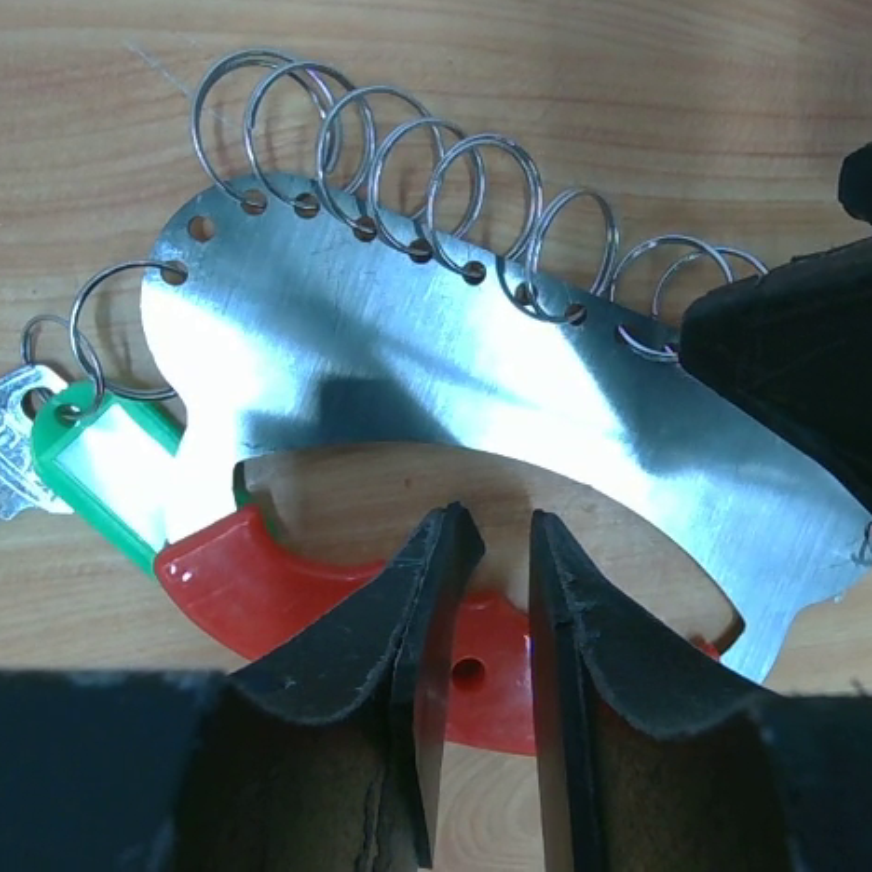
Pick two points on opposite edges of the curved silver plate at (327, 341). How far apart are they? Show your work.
Real size ≈ 14.0 cm
Opposite edges: (151, 349), (866, 523)
Size in pixels = sqrt((866 - 151)^2 + (523 - 349)^2) = 736 px
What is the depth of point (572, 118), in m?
0.14
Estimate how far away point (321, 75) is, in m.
0.14
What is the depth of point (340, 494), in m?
0.15
